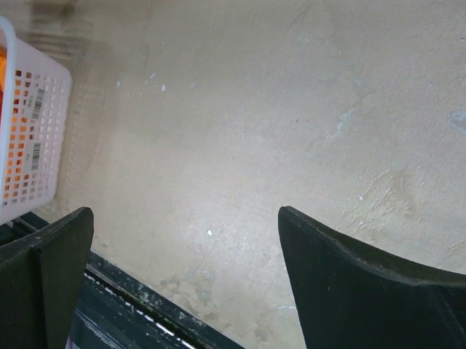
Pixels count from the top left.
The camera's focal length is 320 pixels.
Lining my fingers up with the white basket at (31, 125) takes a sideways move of 18.9 cm left.
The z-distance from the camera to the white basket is 38.1 cm.
